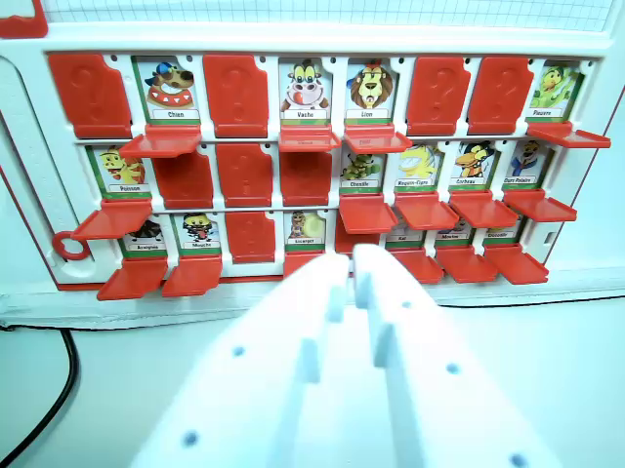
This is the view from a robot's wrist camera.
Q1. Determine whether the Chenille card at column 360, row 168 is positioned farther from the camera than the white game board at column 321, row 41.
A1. Yes.

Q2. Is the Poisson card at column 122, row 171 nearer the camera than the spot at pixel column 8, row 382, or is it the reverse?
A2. Poisson card at column 122, row 171

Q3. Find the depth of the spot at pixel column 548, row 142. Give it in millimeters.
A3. 190

